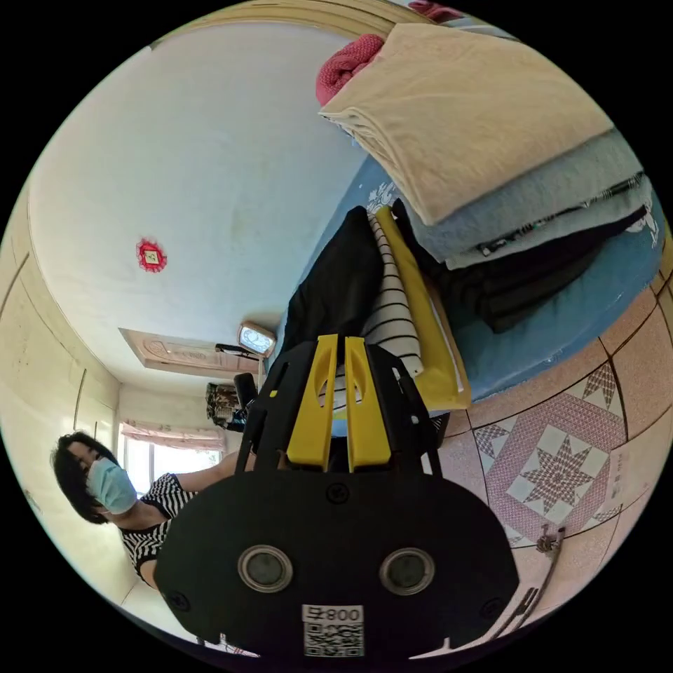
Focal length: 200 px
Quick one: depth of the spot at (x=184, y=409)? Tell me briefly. The depth is 3.49 meters.
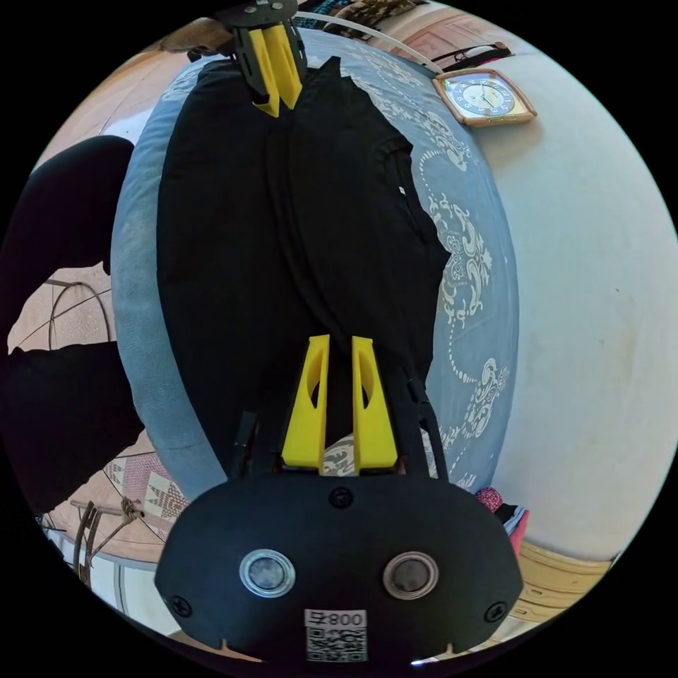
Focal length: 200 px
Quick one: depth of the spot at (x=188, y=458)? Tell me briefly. The depth is 0.19 meters.
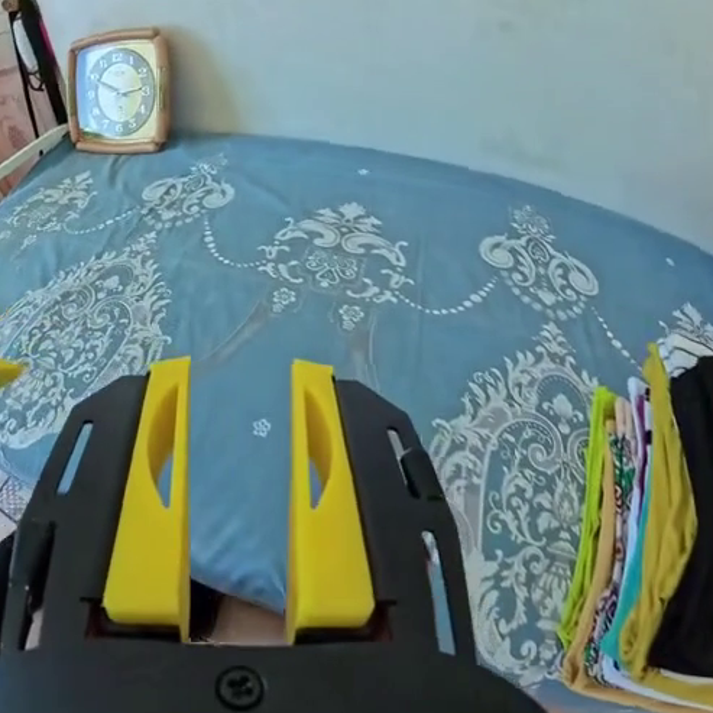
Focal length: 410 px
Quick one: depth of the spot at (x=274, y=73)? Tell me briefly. The depth is 1.11 meters.
